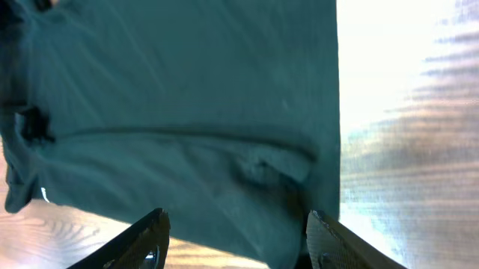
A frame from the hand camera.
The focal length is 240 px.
### How far off are the gripper fingertips from the tiny white tag at <43, 190>?
17.1 inches

### What about the cloth at <170, 97>, within 10 inches of the jaw tips? Write 1 for yes and 0 for no.
1

